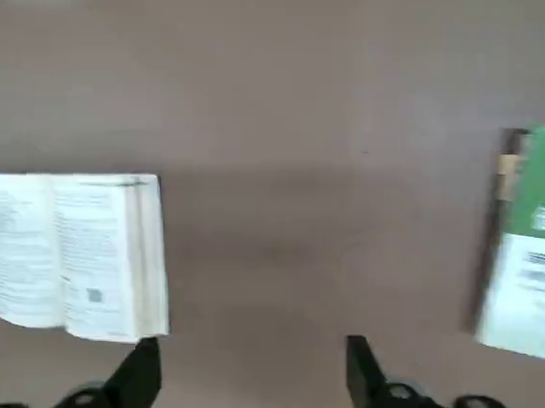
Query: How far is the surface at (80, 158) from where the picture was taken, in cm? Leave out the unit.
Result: 55.9
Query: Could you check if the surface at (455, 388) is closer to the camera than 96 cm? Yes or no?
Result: Yes.
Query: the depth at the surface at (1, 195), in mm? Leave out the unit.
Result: 559
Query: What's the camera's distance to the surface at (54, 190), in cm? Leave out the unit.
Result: 55.0
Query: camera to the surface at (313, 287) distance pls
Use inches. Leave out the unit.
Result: 19.0
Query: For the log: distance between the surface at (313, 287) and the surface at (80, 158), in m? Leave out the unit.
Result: 0.387
